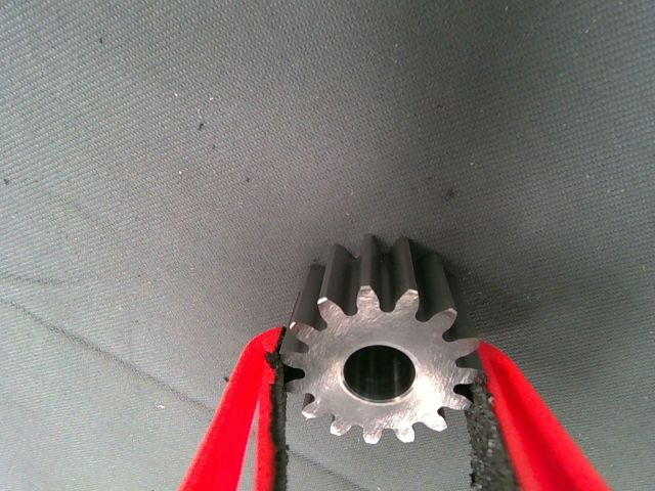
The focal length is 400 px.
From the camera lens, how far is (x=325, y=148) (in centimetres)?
8.7

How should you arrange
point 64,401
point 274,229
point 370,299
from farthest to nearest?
point 64,401 > point 274,229 > point 370,299

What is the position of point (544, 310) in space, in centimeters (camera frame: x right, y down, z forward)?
(5.3, 1.5, 9.9)

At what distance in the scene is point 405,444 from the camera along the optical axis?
4.95 inches

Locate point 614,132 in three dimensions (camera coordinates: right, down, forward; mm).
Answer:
(56, -24, 79)

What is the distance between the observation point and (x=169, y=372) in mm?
122

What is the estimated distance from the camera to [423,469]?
5.12 inches

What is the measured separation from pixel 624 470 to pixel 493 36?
132 millimetres

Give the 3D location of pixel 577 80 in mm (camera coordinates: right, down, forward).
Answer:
(47, -33, 76)

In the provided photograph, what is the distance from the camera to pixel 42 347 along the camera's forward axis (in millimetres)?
124

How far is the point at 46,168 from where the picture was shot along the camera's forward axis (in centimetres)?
9.6

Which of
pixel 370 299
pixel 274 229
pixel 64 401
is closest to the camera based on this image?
pixel 370 299

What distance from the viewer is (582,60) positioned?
7.4 cm

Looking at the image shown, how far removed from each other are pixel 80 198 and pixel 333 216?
64mm

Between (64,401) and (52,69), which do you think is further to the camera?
(64,401)

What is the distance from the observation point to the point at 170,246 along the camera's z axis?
102mm

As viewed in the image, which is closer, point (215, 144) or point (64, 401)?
point (215, 144)

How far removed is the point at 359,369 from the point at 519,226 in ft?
0.158

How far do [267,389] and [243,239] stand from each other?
1.49 inches

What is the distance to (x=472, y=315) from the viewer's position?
102 millimetres

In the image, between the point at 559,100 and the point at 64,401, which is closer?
the point at 559,100

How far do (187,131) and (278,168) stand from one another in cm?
2.2
